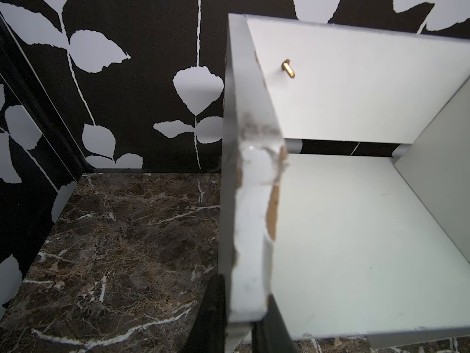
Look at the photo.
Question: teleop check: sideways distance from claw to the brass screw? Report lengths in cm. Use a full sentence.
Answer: The sideways correction needed to align the end effector with the brass screw is 3.3 cm right.

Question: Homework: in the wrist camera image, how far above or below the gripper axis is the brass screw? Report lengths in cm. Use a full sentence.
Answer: In the tool frame, the up-or-down offset from the tool line to the brass screw is 8.6 cm up.

